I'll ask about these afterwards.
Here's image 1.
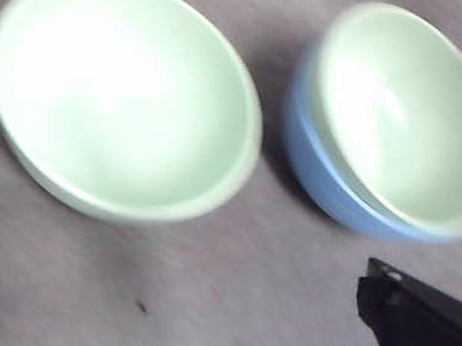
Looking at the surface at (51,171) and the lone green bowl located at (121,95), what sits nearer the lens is the surface at (51,171).
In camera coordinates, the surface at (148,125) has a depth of 32.6 cm.
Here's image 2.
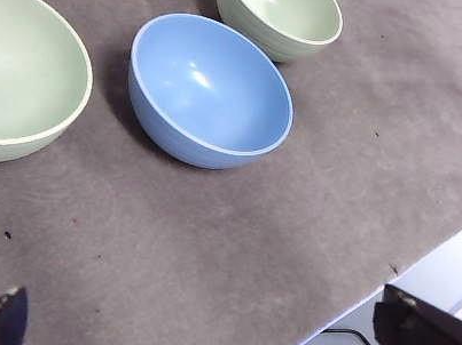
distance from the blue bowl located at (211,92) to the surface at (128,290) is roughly 20.7 cm
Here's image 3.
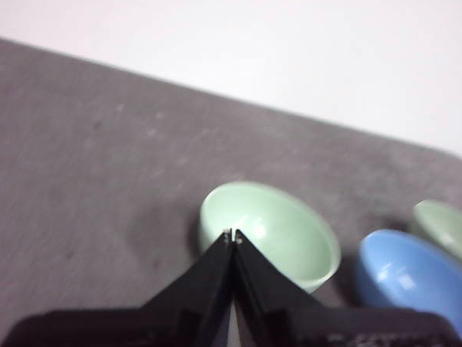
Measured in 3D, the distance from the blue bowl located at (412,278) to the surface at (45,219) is 40.8 cm.
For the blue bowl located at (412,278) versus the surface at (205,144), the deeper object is the surface at (205,144).
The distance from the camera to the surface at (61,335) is 5.3 cm.
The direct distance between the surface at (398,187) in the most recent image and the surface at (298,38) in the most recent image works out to 37.9 cm.
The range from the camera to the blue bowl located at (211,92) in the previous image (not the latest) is 46.9 cm.
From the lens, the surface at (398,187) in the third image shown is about 71.0 cm away.
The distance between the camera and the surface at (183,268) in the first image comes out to 30.5 cm.
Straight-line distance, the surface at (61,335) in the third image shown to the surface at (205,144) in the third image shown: 53.0 cm.
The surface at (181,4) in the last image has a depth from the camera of 67.8 cm.
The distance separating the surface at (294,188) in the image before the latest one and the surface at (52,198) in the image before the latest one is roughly 21.4 cm.
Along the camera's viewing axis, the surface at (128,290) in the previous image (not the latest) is 33.4 cm out.
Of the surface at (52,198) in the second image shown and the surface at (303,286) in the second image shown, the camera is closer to the surface at (52,198) in the second image shown.
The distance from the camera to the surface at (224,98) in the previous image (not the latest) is 46.8 cm.
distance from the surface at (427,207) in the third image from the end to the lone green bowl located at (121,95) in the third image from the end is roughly 20.3 cm
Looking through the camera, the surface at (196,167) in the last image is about 50.1 cm away.
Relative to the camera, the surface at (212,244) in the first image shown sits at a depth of 32.0 cm.
